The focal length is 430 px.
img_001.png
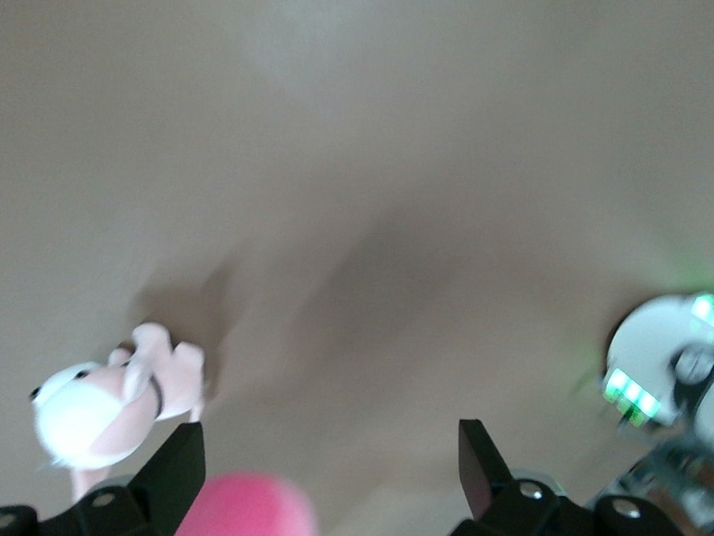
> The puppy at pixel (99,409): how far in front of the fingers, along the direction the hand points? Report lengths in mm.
About 244mm.
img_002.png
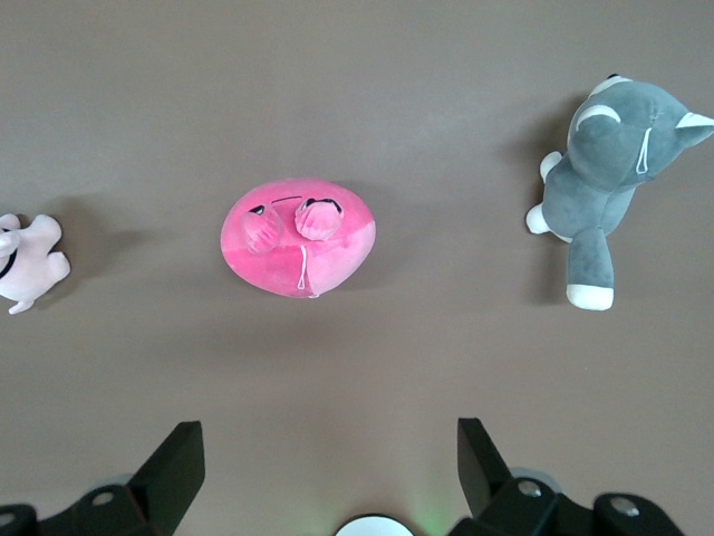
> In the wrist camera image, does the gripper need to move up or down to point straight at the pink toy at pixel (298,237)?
Up in the wrist-cam view.
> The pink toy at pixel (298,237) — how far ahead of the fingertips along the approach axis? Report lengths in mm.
About 309mm.
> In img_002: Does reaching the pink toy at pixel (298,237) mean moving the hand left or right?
Left, I think.
